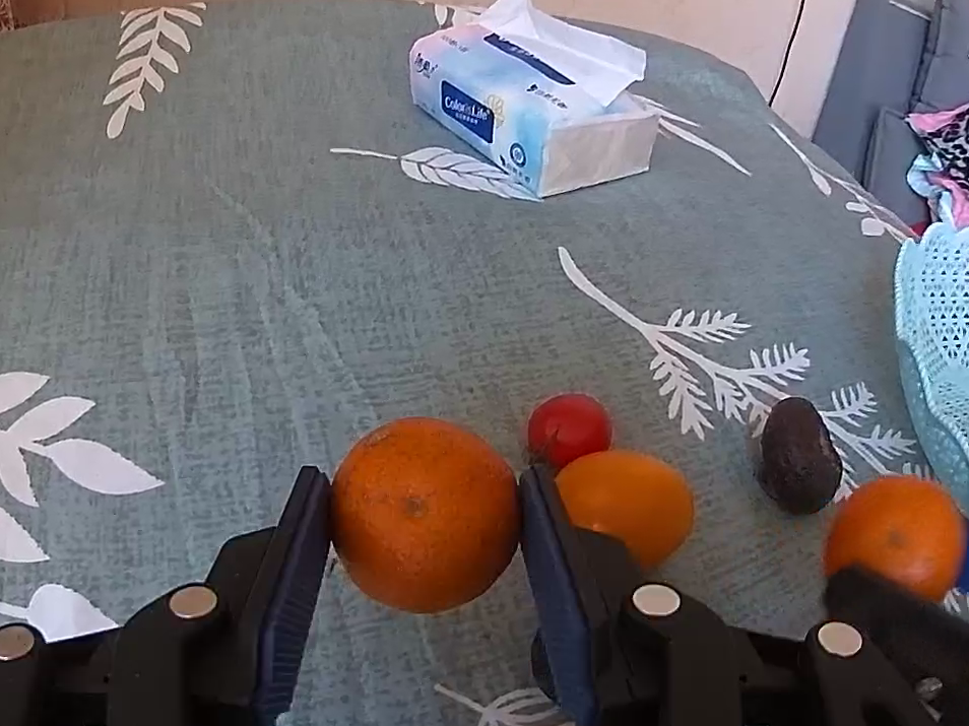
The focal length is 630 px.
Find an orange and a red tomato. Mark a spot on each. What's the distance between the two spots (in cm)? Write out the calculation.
Orange: pixel (422, 512), depth ≈ 11.1 cm
Red tomato: pixel (569, 430), depth ≈ 18.6 cm
Offset across the image ≈ 4.5 cm
Depth offset = 18.6 - 11.1 = 7.5 cm
Distance = √(offset across the image² + depth offset²) = √(4.5² + 7.5²) = 8.7 cm
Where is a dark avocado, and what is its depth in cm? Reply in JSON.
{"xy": [799, 466], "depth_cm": 18.0}
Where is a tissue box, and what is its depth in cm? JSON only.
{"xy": [545, 109], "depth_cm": 29.0}
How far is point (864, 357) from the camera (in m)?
0.259
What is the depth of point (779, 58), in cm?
121.1
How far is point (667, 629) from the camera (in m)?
0.071
